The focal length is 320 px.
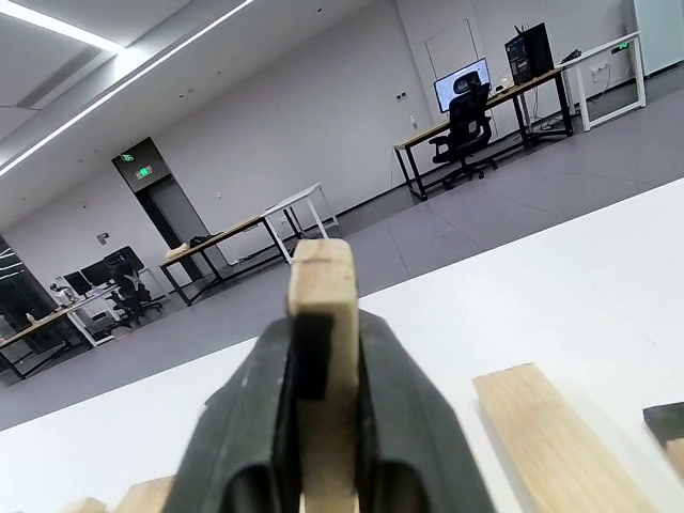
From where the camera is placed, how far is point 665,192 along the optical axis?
1.151 ft

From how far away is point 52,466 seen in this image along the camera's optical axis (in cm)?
39.7

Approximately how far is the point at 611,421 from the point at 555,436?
0.109ft

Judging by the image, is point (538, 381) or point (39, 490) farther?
point (39, 490)

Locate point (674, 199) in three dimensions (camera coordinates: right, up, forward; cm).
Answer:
(35.0, 8.7, 33.2)

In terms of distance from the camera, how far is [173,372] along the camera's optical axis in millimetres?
490

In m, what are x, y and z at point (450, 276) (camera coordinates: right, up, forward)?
(0.135, 0.007, 0.389)

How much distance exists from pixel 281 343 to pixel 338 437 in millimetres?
23

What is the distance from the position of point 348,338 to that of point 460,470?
2.8 centimetres

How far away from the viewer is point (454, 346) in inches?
11.20

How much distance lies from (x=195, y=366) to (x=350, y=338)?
0.475 metres

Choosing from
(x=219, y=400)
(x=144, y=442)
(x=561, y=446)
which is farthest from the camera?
(x=144, y=442)

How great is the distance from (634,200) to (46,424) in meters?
0.893

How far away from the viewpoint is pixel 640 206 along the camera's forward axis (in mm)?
347

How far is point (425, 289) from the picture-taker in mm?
388

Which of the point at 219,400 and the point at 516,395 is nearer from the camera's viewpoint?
the point at 219,400

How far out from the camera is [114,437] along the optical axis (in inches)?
15.46

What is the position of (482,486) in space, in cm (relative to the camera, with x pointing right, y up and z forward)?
(2.3, -3.3, 5.3)

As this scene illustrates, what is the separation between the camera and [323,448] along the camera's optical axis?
0.224 feet

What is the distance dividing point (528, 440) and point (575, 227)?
29.9 centimetres

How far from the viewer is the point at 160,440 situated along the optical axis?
1.130 ft

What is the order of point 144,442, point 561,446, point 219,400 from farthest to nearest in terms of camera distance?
point 144,442 > point 561,446 > point 219,400
